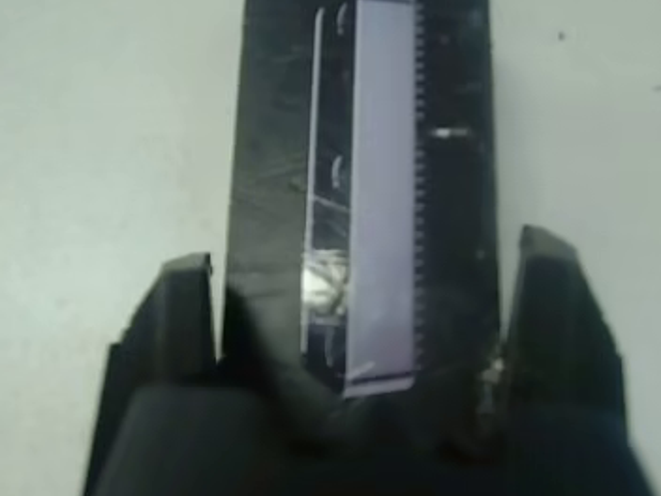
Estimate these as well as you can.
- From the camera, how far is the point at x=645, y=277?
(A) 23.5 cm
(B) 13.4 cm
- (B) 13.4 cm
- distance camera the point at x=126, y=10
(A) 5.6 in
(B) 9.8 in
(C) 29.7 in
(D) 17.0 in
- (A) 5.6 in
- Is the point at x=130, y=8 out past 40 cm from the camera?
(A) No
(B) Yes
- (A) No
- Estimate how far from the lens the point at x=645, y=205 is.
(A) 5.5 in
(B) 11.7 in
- (A) 5.5 in
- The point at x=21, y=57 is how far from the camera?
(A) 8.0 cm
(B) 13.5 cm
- (B) 13.5 cm
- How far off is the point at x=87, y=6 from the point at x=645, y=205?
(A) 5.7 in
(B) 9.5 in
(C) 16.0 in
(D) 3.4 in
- (A) 5.7 in
